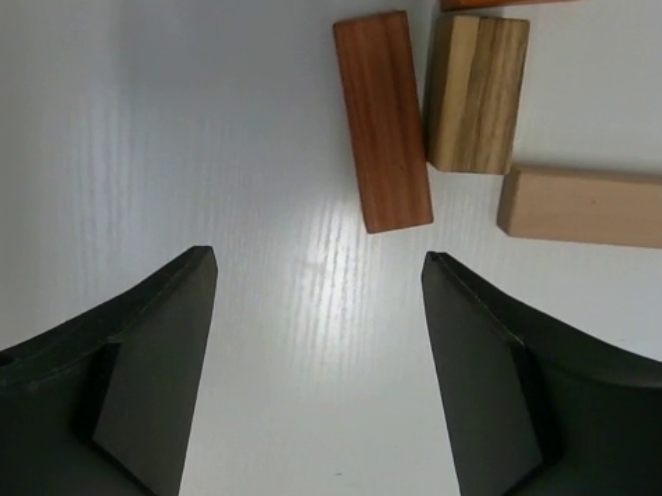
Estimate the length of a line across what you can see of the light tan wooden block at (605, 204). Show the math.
Actual span: about 3.2 cm
Edges: (603, 244), (608, 172)
Span in pixels = sqrt((608 - 603)^2 + (244 - 172)^2) = 72 px
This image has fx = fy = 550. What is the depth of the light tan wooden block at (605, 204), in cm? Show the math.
Distance = focal length * actual span / span in pixels = 550 * 3.2 / 72 = 24.4 cm
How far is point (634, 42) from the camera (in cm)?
23.3
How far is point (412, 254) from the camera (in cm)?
25.2
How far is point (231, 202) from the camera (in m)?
0.24
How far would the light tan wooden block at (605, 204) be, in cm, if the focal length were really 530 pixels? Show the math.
Distance = focal length * actual span / span in pixels = 530 * 3.2 / 72 = 23.6 cm
